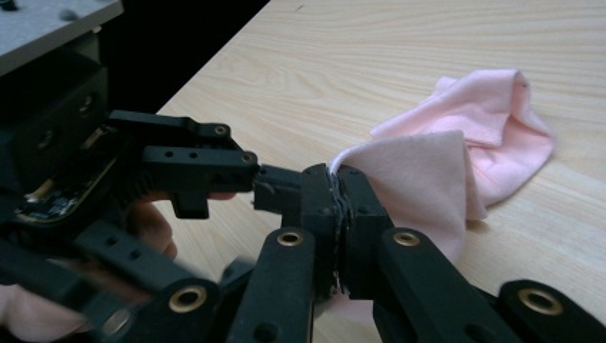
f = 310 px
> Find the distance between the spot at pixel (25, 206) and the camera. Give it in inches. Roughly is fine.
about 4 in
> Is the camera more than 4 in away from the spot at pixel (422, 279)? (yes/no)
no
> Estimate the camera's range to the spot at pixel (20, 172). Give it in inches. Roughly is fine.
about 4 in
> Compute the depth of the spot at pixel (342, 249) in camera coordinates. Give it in inches. Roughly is fine.
about 3 in
